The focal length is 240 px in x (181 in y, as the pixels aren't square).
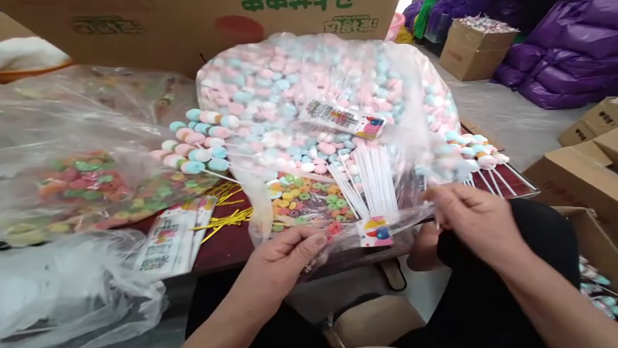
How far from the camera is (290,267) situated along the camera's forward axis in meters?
0.24

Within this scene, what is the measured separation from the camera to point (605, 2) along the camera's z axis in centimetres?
87.6

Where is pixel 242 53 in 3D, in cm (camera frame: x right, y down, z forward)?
(-11.6, -30.0, 47.5)

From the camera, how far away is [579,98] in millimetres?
1169

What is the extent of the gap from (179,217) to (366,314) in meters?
0.39

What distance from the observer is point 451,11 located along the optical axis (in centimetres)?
151.4

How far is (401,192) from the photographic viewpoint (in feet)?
1.22

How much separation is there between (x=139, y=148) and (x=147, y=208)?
0.400 feet

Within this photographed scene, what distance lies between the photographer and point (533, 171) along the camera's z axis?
2.626 feet

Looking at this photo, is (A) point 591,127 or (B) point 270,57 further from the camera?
(A) point 591,127

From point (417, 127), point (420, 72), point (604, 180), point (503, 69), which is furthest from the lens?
point (503, 69)

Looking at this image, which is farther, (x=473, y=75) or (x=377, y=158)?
(x=473, y=75)

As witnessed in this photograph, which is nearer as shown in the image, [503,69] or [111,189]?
[111,189]

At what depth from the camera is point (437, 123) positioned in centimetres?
41.1

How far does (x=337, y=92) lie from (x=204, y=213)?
1.177 feet

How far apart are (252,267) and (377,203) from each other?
0.21 metres

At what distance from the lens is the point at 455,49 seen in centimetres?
153.7

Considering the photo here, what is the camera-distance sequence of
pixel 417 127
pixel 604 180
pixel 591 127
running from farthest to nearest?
1. pixel 591 127
2. pixel 604 180
3. pixel 417 127

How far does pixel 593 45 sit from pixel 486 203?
1.82m

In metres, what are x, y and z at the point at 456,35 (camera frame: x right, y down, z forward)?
(1.050, -1.314, 1.472)

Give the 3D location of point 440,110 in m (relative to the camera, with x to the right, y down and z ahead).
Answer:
(0.252, -0.161, 0.409)

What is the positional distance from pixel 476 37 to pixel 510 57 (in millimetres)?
368

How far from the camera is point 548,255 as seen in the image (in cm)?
24.2
